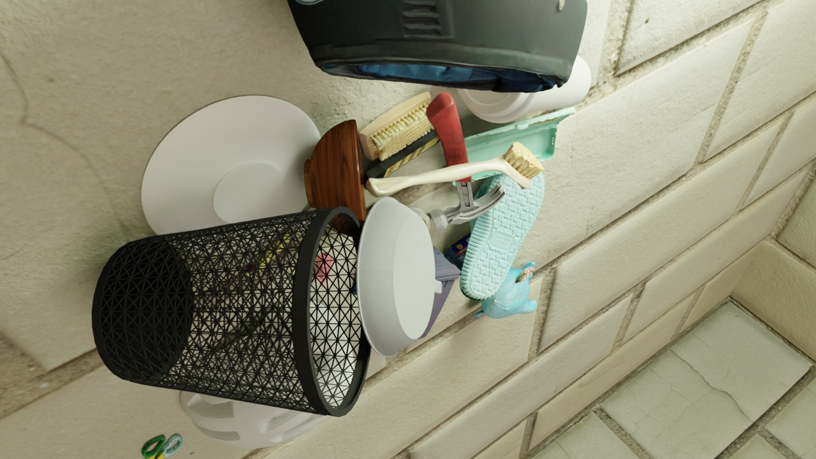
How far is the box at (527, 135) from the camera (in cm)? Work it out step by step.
Edges: (465, 145), (575, 112)
Actual size across the view ≈ 17.9 cm
Size in pixels = √((575 - 465)² + (145 - 112)²) = 115 px
Focal length ≈ 580 px
Distance = focal length × actual size / size in pixels = 580 × 17.9 / 115 = 90.3 cm
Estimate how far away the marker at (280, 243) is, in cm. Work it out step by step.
Edges: (312, 210), (248, 277)
Actual size across the view ≈ 13.0 cm
Size in pixels = √((312 - 248)² + (277 - 210)²) = 93 px
Distance = focal length × actual size / size in pixels = 580 × 13.0 / 93 = 81.1 cm
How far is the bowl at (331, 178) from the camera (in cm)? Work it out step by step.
Edges: (352, 119), (361, 223)
Actual size across the view ≈ 13.0 cm
Size in pixels = √((361 - 352)² + (223 - 119)²) = 104 px
Distance = focal length × actual size / size in pixels = 580 × 13.0 / 104 = 72.5 cm
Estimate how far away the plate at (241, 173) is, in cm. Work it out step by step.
Edges: (144, 172), (317, 143)
Actual size across the view ≈ 21.1 cm
Size in pixels = √((317 - 144)² + (172 - 143)²) = 175 px
Distance = focal length × actual size / size in pixels = 580 × 21.1 / 175 = 69.9 cm
